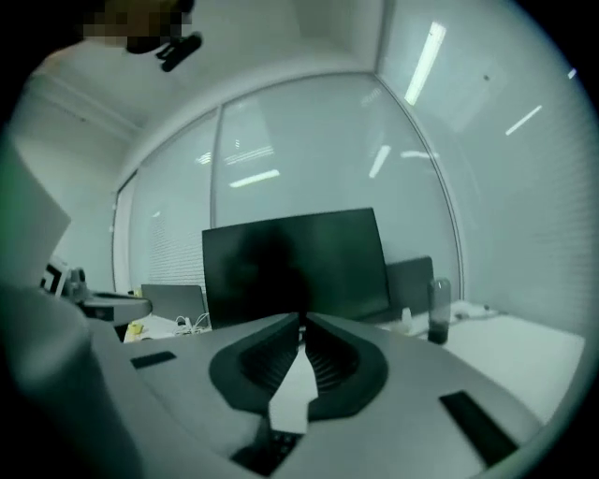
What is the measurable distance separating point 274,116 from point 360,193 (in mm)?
712

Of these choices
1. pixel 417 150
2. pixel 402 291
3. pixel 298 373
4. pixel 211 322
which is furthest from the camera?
pixel 417 150

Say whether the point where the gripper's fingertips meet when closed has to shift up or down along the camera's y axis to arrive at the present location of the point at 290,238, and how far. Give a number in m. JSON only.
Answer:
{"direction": "up", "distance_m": 0.067}

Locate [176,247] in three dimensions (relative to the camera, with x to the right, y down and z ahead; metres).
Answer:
(-0.817, 0.032, 0.743)

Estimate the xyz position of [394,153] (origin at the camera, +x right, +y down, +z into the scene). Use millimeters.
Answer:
(461, -443, 565)

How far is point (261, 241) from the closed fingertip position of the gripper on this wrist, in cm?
35.7

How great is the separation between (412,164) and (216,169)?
1087 mm

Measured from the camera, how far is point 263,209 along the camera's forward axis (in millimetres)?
657

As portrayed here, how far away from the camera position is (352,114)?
0.613 m

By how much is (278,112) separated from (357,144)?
53.8 cm

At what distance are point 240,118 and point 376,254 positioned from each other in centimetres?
116.3

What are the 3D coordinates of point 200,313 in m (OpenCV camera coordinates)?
(-0.549, 0.388, 0.624)

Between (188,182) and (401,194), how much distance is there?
1.259 m

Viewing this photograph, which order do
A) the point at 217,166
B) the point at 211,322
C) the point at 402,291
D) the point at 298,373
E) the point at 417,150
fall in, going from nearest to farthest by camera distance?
1. the point at 298,373
2. the point at 211,322
3. the point at 402,291
4. the point at 417,150
5. the point at 217,166

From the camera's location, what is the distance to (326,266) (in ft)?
1.416

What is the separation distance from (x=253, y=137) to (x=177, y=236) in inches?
31.02

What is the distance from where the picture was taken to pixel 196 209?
73.1 cm

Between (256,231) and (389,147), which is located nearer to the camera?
(256,231)

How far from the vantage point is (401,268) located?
0.482 m

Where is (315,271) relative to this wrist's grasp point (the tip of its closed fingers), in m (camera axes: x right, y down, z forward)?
(0.049, 0.037, 0.322)

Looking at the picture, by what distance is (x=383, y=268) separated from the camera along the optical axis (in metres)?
0.435

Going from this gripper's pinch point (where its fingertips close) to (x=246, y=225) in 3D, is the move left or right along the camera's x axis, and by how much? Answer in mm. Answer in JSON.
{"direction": "left", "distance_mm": 175}

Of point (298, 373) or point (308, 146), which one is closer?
point (298, 373)

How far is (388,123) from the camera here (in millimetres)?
575

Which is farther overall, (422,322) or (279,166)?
(279,166)

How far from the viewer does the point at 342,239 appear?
0.445 meters

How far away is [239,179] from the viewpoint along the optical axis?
0.696 m
